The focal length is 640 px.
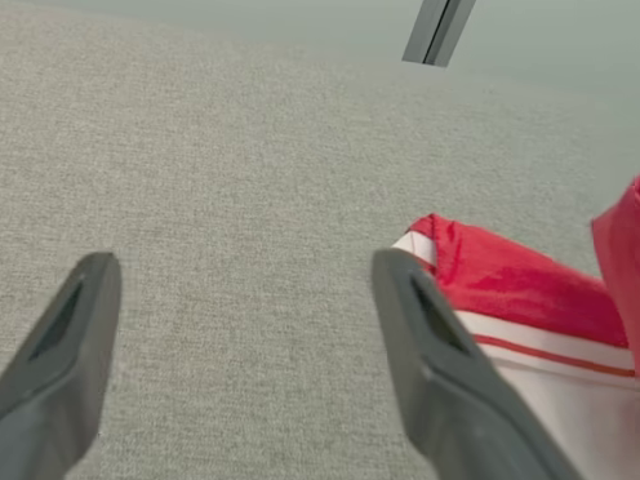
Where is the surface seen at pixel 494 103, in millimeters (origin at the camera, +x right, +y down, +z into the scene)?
(121, -96, 453)

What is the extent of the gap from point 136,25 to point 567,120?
315 millimetres

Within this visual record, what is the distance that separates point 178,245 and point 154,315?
0.038m

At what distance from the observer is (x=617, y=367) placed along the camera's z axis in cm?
25.2

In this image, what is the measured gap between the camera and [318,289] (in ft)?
0.880

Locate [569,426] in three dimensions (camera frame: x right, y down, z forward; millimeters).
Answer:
(84, 63, 232)

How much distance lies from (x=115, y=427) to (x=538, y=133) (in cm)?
32.9

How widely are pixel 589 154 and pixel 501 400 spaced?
0.379 meters

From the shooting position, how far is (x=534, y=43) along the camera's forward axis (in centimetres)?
79.4

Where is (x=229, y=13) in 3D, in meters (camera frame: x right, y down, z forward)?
(-0.104, -0.257, 0.700)

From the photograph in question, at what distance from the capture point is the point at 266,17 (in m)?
0.710

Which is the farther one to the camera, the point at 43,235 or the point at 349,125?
the point at 349,125

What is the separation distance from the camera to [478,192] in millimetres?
349

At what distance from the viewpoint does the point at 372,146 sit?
0.361 m

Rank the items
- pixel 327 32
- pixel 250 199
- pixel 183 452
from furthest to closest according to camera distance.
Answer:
pixel 327 32 > pixel 250 199 > pixel 183 452

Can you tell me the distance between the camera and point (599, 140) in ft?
1.441

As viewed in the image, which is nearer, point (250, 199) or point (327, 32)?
point (250, 199)

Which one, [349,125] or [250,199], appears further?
[349,125]

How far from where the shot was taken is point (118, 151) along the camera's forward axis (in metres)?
0.306

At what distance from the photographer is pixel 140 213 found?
0.905ft

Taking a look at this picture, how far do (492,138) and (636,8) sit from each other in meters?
0.507

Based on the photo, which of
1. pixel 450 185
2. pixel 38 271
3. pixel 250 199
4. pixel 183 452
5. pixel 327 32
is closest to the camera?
pixel 183 452
